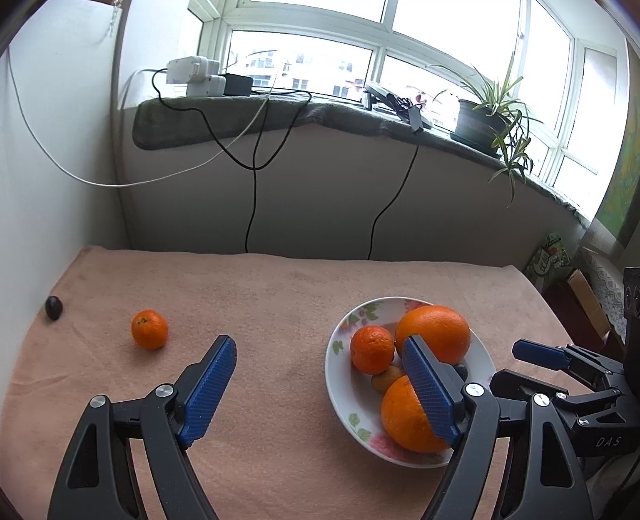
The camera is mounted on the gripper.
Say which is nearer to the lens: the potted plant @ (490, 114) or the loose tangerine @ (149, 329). The loose tangerine.
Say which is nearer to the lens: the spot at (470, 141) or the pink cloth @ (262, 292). The pink cloth @ (262, 292).
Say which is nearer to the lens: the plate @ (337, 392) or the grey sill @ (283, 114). The plate.
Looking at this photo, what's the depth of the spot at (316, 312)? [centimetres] That's 27cm.
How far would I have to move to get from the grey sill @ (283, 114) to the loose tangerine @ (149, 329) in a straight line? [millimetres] Around 341mm, point to point.
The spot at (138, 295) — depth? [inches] Close to 9in.
